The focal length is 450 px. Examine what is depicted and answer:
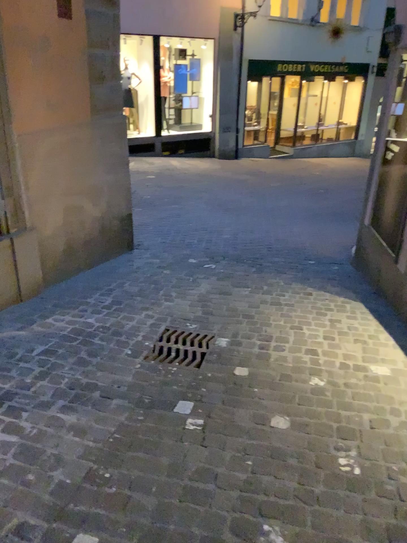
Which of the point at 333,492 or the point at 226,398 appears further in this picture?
the point at 226,398

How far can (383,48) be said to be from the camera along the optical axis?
398 centimetres

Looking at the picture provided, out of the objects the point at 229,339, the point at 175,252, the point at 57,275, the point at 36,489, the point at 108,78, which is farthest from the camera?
the point at 175,252

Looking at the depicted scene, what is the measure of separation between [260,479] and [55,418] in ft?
3.22

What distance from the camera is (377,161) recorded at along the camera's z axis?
4270 mm

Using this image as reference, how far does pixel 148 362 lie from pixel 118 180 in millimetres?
2262

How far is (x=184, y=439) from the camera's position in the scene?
2.03 meters

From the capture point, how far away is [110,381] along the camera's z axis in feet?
8.03

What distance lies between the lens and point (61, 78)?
131 inches

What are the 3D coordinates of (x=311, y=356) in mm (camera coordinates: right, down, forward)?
(675, 562, 2781)

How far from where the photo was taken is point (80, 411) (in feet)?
7.11

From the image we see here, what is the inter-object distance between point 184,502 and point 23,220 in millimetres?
2271

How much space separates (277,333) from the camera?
122 inches

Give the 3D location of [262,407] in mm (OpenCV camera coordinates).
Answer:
(306, 720, 2283)

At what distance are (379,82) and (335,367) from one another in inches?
113

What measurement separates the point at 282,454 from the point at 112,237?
3.00 m

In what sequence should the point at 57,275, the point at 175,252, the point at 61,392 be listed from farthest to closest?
the point at 175,252 > the point at 57,275 > the point at 61,392

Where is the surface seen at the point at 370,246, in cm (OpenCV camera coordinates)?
(162, -19, 431)

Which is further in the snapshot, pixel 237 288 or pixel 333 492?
pixel 237 288

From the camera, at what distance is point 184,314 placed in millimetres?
3361

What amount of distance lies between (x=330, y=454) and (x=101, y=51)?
347cm

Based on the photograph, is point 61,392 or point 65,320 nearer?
point 61,392

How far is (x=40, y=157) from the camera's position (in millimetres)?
3236
